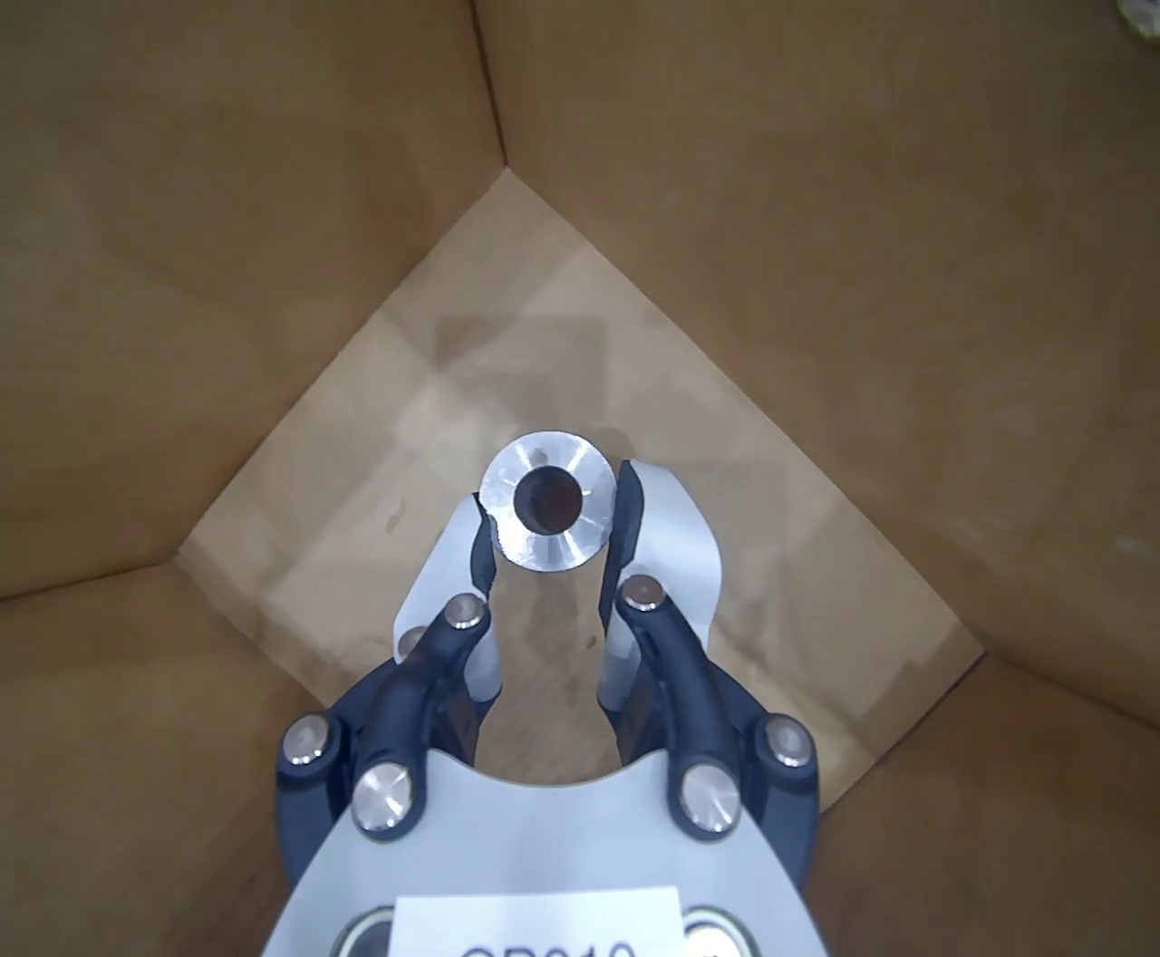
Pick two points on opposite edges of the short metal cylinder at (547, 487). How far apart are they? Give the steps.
Actual size ≈ 3.5 cm
Opposite edges: (547, 431), (547, 571)
Size in pixels = 571 - 431 = 140 px
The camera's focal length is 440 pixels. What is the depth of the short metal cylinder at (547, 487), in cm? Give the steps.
Distance from the camera = focal length * actual size / size in pixels = 440 * 3.5 / 140 = 11.0 cm
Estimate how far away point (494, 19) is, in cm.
10.0
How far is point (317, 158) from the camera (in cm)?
10.5
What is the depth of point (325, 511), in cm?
17.9
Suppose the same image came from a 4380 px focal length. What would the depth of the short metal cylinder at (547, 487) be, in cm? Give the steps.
Distance from the camera = focal length * actual size / size in pixels = 4380 * 3.5 / 140 = 109.5 cm
